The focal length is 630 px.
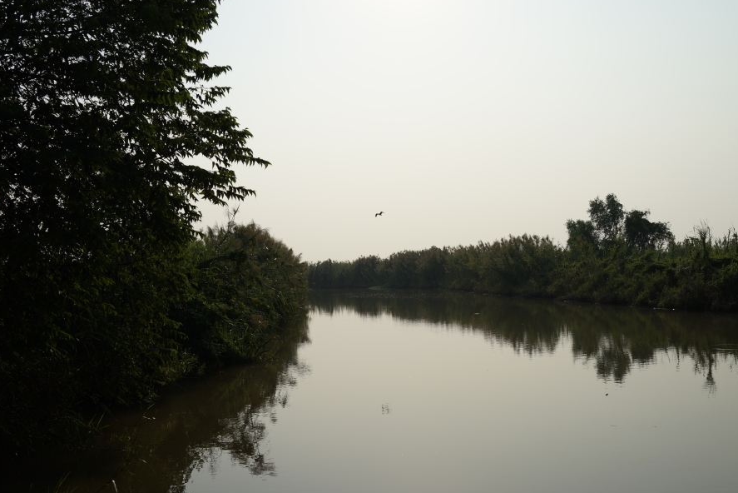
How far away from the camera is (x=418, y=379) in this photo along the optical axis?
42.7 feet

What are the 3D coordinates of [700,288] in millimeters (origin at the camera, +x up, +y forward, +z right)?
(-1678, 25096, 13188)

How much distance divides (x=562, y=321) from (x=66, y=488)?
19978 mm

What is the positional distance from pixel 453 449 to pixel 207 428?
12.3 feet

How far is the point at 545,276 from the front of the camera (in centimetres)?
3919

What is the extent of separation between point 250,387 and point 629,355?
29.1 feet

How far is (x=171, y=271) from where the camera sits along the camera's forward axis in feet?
25.9

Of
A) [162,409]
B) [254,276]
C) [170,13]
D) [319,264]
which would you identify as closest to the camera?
[170,13]

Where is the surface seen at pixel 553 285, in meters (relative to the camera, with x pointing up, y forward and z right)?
(-2.29, 37.18, 10.90)

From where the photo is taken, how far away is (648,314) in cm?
2517

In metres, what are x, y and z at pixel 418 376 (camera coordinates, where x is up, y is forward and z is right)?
(-2.76, 13.33, 1.04)

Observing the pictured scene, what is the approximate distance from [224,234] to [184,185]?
42.3ft

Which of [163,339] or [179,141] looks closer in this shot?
[179,141]

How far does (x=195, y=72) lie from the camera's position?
7.94 metres

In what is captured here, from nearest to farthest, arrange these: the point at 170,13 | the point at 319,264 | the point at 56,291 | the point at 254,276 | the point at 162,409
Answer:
the point at 56,291 < the point at 170,13 < the point at 162,409 < the point at 254,276 < the point at 319,264

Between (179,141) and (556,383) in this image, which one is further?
(556,383)

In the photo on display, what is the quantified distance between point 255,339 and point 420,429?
272 inches

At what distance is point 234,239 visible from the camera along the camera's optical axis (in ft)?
62.3

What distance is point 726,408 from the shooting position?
970 centimetres

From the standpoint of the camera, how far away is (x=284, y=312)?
921 inches

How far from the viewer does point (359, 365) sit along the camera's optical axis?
15228 millimetres

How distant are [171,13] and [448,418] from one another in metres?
6.77
